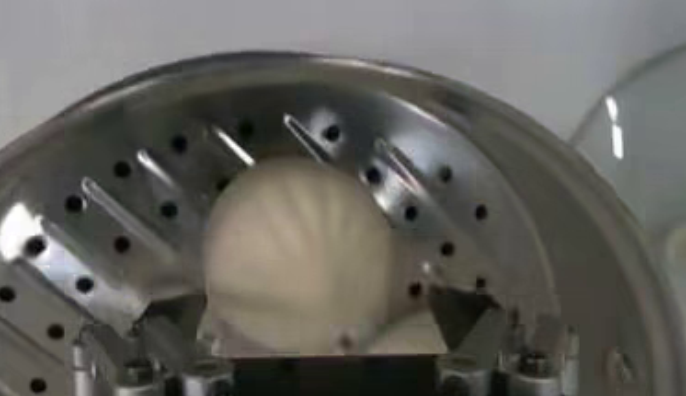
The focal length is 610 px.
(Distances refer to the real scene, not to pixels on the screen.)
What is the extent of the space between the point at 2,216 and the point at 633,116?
42.1 cm

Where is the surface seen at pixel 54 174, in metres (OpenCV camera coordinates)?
(-0.111, -0.009, 0.225)

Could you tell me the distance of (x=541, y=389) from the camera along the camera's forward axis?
0.510 ft

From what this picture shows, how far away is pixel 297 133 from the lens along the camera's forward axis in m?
0.249

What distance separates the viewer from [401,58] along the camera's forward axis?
1.338 feet

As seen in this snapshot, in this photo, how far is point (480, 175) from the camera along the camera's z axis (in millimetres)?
270

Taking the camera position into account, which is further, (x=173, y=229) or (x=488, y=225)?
(x=488, y=225)

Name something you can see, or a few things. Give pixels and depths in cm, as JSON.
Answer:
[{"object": "baozi", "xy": [300, 255], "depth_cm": 24.1}]

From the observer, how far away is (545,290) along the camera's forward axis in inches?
11.42

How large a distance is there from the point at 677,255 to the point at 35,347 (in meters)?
0.434

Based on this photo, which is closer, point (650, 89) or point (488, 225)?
point (488, 225)

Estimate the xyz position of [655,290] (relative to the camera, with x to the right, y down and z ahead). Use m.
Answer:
(0.110, 0.032, 0.221)

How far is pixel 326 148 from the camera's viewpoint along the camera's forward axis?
25.4cm

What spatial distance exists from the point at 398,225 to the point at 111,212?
120mm

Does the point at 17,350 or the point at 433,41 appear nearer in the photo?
the point at 17,350

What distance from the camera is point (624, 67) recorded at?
0.451 metres

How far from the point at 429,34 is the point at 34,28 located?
0.251 m

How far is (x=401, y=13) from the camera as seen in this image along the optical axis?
1.315 feet
